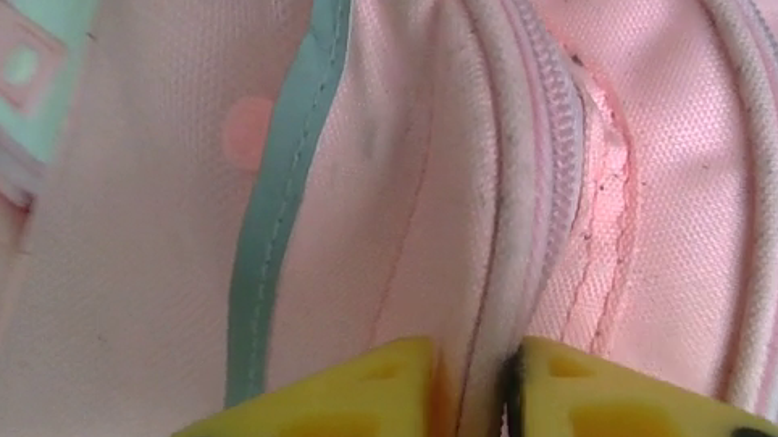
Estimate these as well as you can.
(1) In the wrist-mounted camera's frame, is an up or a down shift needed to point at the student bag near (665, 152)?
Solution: up
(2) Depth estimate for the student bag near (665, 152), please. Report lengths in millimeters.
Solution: 106
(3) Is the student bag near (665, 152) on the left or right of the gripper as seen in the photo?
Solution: right
